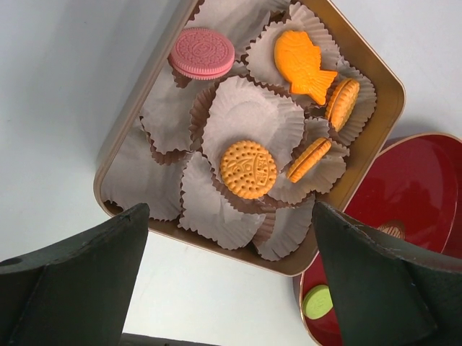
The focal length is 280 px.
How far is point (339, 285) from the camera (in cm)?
11.2
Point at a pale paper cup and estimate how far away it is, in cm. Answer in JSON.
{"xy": [209, 215], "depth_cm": 23.2}
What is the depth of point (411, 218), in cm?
37.3
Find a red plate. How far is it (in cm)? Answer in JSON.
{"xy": [408, 194], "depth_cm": 35.4}
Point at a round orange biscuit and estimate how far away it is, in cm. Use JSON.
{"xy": [247, 167], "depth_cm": 22.8}
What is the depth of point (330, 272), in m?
0.123
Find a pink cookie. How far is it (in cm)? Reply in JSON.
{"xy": [203, 53], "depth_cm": 18.5}
